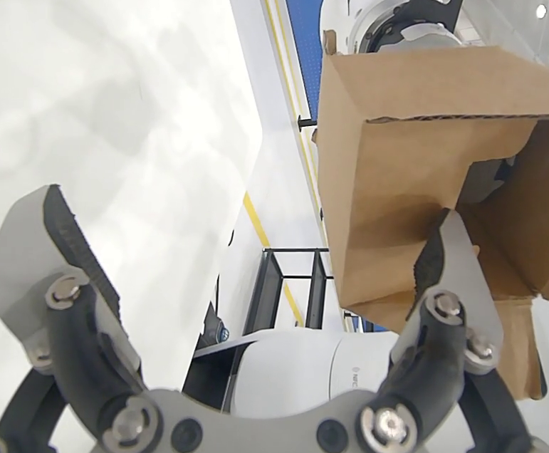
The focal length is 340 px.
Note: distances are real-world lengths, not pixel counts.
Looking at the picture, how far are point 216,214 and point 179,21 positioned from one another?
279mm

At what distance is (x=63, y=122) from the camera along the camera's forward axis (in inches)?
10.04

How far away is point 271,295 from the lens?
241.6cm

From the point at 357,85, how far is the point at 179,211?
0.354m

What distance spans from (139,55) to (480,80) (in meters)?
0.343

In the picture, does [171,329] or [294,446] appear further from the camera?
[171,329]

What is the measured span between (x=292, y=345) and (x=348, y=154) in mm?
568

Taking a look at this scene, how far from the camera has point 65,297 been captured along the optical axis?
0.238ft

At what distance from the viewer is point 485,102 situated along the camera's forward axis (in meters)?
0.097

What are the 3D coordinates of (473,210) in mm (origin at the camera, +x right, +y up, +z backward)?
(98, 8, -168)

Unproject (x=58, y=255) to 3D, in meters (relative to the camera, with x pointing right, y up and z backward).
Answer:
(-0.051, -0.007, -0.078)

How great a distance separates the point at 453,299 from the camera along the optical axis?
88mm

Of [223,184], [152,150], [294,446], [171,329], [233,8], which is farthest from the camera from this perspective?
[233,8]

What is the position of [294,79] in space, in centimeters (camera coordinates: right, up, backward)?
(19.8, 144.6, -325.2)

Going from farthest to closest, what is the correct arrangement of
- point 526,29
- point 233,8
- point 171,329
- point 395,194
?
point 526,29
point 233,8
point 171,329
point 395,194

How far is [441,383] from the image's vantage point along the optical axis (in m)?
0.068

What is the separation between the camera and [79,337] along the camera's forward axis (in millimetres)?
68

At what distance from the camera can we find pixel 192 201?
1.522 ft

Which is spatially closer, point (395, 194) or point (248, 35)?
point (395, 194)

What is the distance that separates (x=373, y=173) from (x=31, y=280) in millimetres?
94

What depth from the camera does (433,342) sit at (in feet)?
0.257

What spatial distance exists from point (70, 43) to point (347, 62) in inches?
9.78

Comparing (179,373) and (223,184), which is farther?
(223,184)
